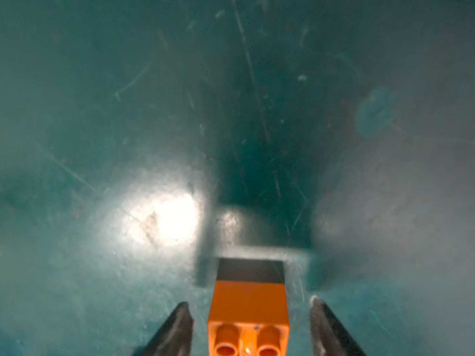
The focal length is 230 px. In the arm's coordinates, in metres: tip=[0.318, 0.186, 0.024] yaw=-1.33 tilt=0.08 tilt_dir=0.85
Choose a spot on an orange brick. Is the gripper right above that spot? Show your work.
Orange brick: at (247, 314)
Where the gripper would land: (243, 317)
Error right in the image ~ 0.002 m
Error up in the image ~ 0.006 m
Image right, in the arm's axes = (cos(yaw), sin(yaw)) = (cos(-1.33), sin(-1.33)) = (0.238, -0.971)
Image up, in the arm's axes = (-sin(yaw), cos(yaw)) = (0.971, 0.238)
Move = error right * image right + error up * image up = 0.002 * (0.238, -0.971) + 0.006 * (0.971, 0.238) = (0.006, -0.001) m
New position = tip + move = (0.318, 0.186) + (0.006, -0.001) = (0.324, 0.185) m
Distance to move = sqrt(0.006**2 + (-0.001)**2) = 0.006 m
Lined up (within 0.02 m)? 0.006 < 0.02, so yes
